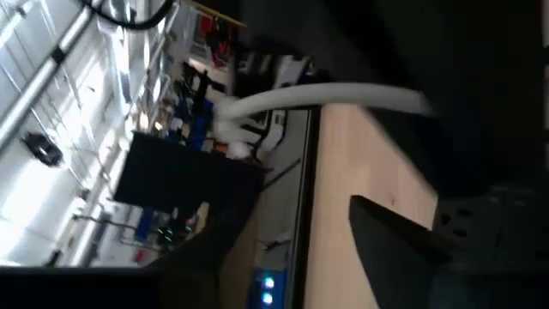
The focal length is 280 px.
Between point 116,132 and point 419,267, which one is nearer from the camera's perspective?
point 419,267

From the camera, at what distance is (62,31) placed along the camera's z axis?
3.053 m

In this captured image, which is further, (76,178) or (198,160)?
(76,178)

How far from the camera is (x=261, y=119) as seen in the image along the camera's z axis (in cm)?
328.1

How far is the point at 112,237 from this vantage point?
4.017 metres

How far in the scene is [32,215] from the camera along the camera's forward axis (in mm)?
3341

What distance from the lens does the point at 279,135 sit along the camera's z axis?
128.82 inches

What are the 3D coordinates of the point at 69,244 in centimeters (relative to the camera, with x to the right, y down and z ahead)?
(-285.8, 120.5, 380.0)

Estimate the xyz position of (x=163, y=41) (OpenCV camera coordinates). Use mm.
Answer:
(-1726, -1761, 4212)

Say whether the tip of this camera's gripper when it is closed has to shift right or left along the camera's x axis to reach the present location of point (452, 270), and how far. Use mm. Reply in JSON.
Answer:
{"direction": "right", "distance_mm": 24}

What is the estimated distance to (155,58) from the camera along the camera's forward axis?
4367 mm

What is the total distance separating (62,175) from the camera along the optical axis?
3.687 metres

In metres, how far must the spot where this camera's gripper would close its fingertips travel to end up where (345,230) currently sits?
0.254

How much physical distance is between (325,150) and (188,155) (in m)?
2.899

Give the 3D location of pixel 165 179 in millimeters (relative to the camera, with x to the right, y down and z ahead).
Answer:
(-1181, 243, 2964)

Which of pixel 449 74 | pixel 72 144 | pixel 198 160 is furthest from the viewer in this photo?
pixel 72 144

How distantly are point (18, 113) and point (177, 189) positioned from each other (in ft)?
5.213

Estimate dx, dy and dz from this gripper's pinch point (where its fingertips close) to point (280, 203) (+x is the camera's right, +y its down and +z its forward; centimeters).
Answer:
(3.3, 43.7, 260.9)

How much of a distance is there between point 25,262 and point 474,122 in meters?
4.770

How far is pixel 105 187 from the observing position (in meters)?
4.256

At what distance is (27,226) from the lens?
331.8 centimetres

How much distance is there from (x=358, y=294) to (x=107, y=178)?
4816 mm

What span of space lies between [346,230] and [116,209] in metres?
4.722

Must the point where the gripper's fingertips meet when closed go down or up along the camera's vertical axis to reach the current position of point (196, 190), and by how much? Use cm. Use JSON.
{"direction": "down", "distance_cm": 35.2}

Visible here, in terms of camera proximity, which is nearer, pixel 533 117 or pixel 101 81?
pixel 533 117

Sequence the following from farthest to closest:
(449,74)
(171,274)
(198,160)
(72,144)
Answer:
(72,144) → (198,160) → (449,74) → (171,274)

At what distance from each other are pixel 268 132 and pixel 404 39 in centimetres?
321.2
